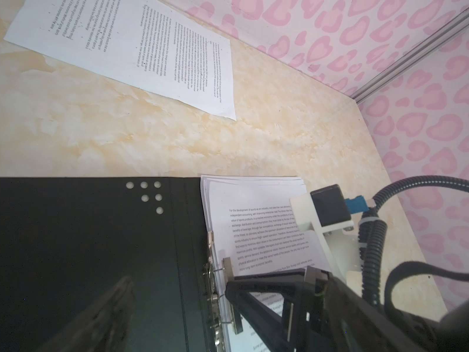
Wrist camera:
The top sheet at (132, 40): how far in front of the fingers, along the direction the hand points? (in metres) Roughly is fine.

0.30 metres.

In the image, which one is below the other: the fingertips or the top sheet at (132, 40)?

The fingertips.

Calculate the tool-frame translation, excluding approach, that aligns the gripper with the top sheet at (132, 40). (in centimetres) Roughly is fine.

Left 14 centimetres, up 12 centimetres.

